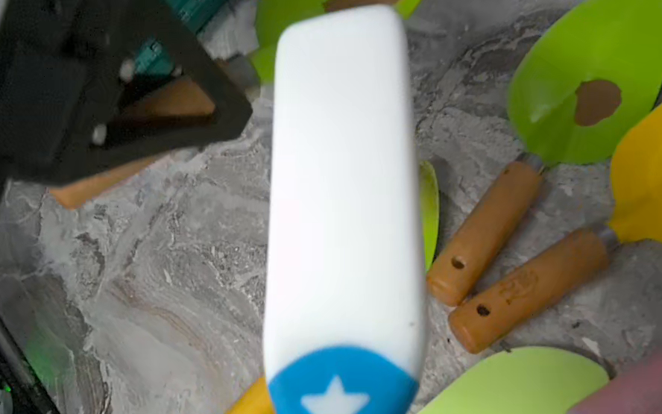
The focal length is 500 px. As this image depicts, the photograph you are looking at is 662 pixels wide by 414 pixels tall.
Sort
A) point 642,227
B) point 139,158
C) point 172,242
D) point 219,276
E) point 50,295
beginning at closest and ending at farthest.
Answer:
point 139,158 < point 642,227 < point 219,276 < point 172,242 < point 50,295

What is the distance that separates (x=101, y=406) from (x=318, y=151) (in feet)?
0.992

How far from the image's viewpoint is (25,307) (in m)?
0.381

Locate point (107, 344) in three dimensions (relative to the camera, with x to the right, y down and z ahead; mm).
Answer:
(-157, 90, 343)

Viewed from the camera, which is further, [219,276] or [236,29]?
[236,29]

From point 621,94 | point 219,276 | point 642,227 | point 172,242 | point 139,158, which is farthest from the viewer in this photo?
point 172,242

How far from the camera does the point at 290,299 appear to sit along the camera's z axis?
9.0cm

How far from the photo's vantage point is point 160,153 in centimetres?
18.2

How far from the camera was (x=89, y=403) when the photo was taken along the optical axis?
33.1 centimetres

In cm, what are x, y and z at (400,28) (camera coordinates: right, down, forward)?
(1.5, -3.6, 11.3)

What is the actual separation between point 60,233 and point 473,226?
32.2 cm

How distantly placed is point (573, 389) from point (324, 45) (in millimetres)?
203

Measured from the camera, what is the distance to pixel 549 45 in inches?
11.65

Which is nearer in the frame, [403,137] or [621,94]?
[403,137]

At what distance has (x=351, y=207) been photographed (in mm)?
98

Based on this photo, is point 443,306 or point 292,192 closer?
point 292,192

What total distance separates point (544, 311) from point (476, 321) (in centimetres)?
3.6

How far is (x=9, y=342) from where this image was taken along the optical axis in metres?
0.373

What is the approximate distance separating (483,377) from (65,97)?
209 mm

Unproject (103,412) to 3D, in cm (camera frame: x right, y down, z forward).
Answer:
(-15.3, 12.9, 32.4)

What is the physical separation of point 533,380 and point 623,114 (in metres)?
0.143

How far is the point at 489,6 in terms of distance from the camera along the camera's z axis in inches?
13.25

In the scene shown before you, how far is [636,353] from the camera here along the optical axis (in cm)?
23.6
